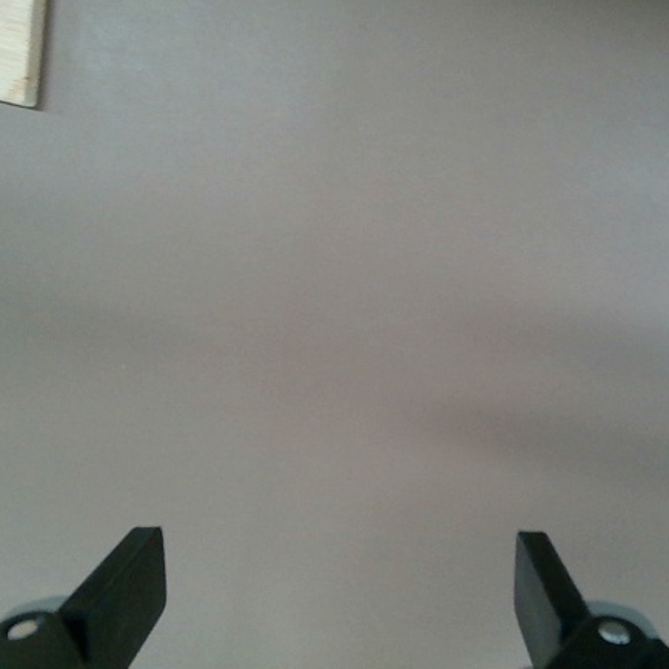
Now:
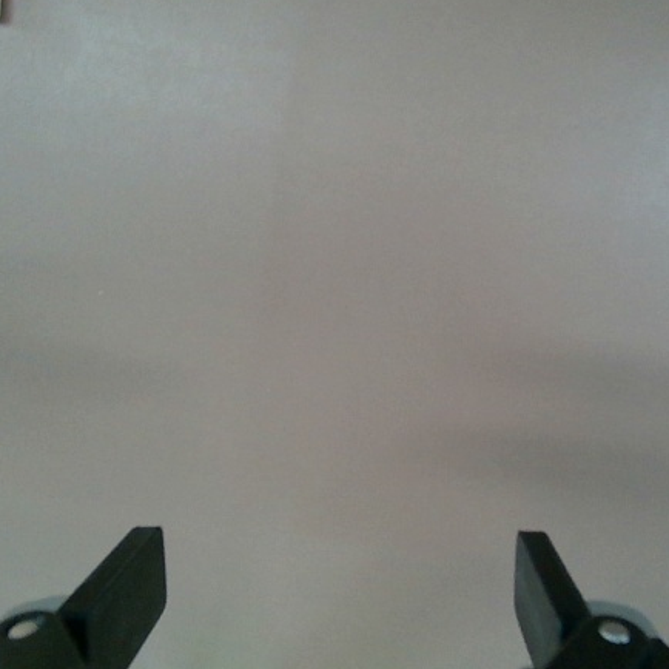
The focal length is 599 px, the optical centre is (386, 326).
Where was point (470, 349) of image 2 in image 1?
[481, 435]
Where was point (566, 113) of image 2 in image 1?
[586, 216]
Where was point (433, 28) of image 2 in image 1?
[460, 131]
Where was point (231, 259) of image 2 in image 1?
[252, 342]
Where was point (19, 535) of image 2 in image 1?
[34, 591]
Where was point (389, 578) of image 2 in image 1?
[392, 645]
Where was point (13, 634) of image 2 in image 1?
on the gripper
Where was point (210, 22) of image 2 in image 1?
[241, 116]
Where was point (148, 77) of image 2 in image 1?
[178, 167]
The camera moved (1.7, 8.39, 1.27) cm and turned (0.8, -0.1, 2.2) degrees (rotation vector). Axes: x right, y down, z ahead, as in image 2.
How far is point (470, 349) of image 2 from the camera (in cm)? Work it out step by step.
In image 1: (481, 435)
Lens distortion: small
Corrected for the turn = (481, 435) rotated by (-0.8, 0.1, -2.2) degrees = (487, 440)
Parallax in y = 440 − 349 = 91 px
Pixels from centre = 440 − 326 = 114 px
Depth = (focal length × move down − pixels from centre × move ahead) ÷ parallax = (599 × 8.39 − 114 × 1.27) ÷ 91 = (5025.61 − 144.78) ÷ 91 = 4880.83 ÷ 91 = 53.6 cm
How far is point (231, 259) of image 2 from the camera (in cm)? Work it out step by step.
In image 1: (252, 342)
Lens distortion: small
Corrected for the turn = (252, 342) rotated by (-0.8, 0.1, -2.2) degrees = (254, 355)
Parallax in y = 355 − 259 = 96 px
Pixels from centre = 355 − 326 = 29 px
Depth = (focal length × move down − pixels from centre × move ahead) ÷ parallax = (599 × 8.39 − 29 × 1.27) ÷ 96 = (5025.61 − 36.83) ÷ 96 = 4988.78 ÷ 96 = 52.0 cm
